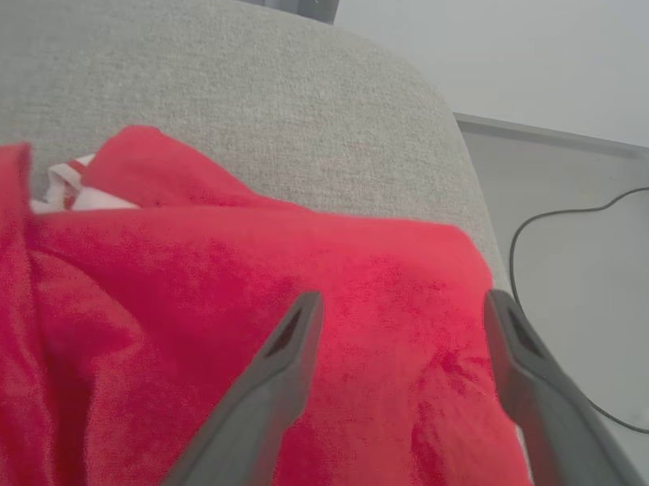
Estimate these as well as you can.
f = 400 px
The distance from the camera to point (536, 19) is 57.5 centimeters.
Relative to the camera, point (566, 82) sits at a depth of 69.9 centimeters.
Looking through the camera, point (528, 6) is about 55.5 centimeters away.
Measured point to point, point (528, 6) and point (508, 30) are 4.4 centimeters apart.
From point (63, 24) to point (260, 129) it is 12.9 centimeters.
The distance from the camera to point (508, 30) exceeds that to point (63, 24) by 33.5 centimeters.
Point (260, 129) lies at roughly 25.3 centimeters from the camera.
The distance between the camera and point (351, 18) comes out to 54.5 centimeters.
